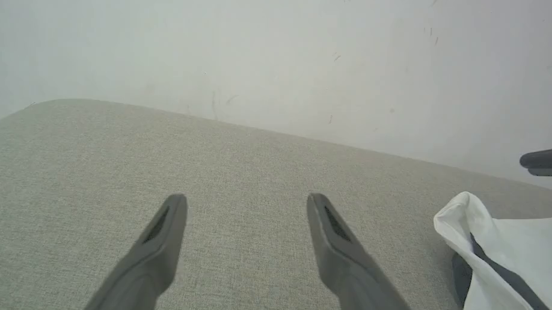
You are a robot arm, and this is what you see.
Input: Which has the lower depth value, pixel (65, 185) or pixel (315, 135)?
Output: pixel (65, 185)
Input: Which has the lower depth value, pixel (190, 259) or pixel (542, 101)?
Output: pixel (190, 259)
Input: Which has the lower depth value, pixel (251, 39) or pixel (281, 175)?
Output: pixel (281, 175)
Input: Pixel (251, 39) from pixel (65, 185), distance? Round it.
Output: 18 inches
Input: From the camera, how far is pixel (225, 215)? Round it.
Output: 11 inches
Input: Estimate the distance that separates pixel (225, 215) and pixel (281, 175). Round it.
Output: 4 inches
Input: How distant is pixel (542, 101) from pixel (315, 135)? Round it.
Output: 20 inches
